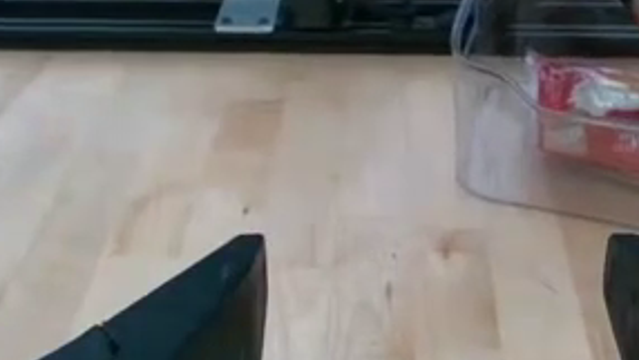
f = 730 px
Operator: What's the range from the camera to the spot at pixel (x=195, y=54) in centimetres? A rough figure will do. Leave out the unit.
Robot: 62
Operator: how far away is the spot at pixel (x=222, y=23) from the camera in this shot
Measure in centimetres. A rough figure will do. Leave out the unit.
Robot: 61
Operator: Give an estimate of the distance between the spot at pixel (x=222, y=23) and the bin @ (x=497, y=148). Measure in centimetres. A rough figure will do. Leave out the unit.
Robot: 28
